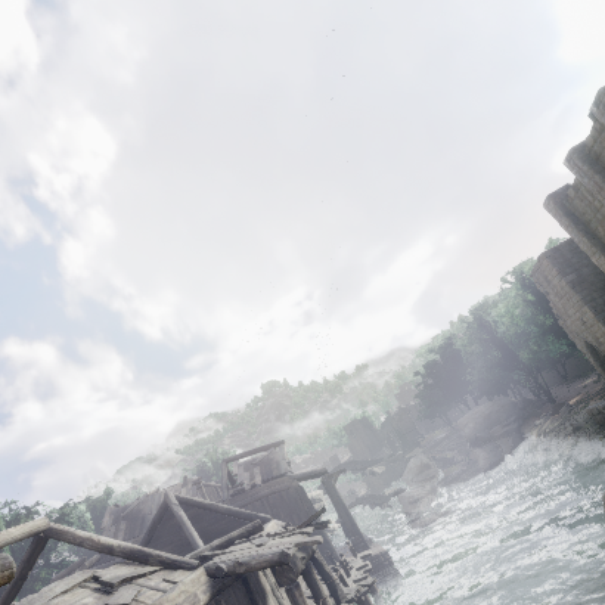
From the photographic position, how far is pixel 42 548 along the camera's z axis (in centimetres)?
1335

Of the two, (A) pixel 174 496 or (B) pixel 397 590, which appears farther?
(B) pixel 397 590

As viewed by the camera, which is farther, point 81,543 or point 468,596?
point 468,596

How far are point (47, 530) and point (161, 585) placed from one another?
4.75m

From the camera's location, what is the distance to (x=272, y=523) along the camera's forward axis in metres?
21.1

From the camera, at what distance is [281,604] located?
16.5 m

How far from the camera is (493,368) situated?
47.7m

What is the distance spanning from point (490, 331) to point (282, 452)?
27389mm

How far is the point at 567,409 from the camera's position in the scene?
143 feet

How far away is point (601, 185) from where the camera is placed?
77.4 ft

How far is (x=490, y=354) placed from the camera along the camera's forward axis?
53.0 meters

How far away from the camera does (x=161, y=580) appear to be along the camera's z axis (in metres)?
11.6

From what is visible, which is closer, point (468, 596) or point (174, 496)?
point (468, 596)

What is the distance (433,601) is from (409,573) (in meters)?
5.83

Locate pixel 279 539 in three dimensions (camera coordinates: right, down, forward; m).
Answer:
(-0.82, 7.32, 14.28)

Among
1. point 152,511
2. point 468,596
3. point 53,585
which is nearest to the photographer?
point 53,585

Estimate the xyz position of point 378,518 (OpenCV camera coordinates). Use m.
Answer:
(7.22, 22.15, 48.87)

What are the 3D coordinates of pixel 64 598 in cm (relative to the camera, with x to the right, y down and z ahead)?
(-528, 655, 949)

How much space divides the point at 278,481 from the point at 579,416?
2479 cm

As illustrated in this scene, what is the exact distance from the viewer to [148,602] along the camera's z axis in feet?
32.9

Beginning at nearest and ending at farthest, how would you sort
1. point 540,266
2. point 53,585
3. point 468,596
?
point 53,585, point 468,596, point 540,266

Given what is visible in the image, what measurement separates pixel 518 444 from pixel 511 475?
31.7 ft

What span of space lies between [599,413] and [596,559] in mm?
18125
